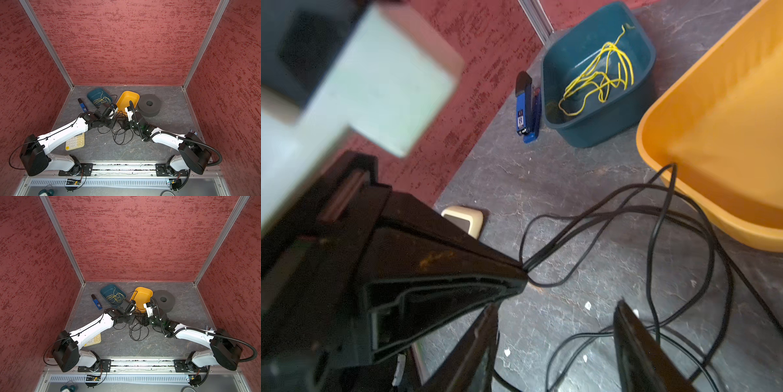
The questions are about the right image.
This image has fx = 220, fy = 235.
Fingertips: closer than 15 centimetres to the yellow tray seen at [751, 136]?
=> no
